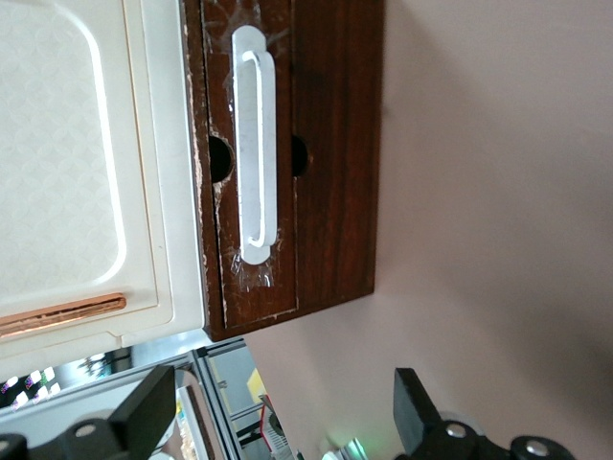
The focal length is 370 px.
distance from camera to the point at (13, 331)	28 cm.
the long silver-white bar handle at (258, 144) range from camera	32 cm.
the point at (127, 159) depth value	29 cm.
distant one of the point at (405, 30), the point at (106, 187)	The point at (405, 30).
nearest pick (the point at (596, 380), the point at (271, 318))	The point at (596, 380).
